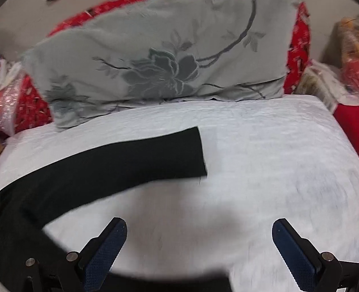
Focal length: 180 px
Tell me the distance from the camera to the white bedspread at pixel 279,157.
23.8 centimetres
If I drew a straight line from the white bedspread at pixel 279,157 to the grey floral pillow at pixel 165,52, how long would it be?
26.5 centimetres
How far back from the lens is the grey floral pillow at pixel 165,52?
28.7 centimetres
If you measured straight from the point at 305,92 to the pants at pixel 103,166 with a ruler, what would you get?
69.3 centimetres
between the point at 191,104 and the pants at pixel 103,166 which is further from camera
the point at 191,104
What's the depth to the point at 155,135?
31.0 centimetres
